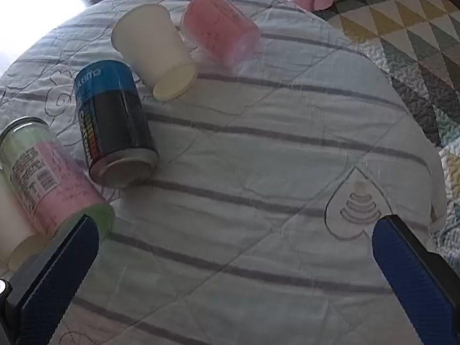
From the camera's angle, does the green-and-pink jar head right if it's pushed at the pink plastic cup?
yes

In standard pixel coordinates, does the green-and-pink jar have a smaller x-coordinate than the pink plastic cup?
yes

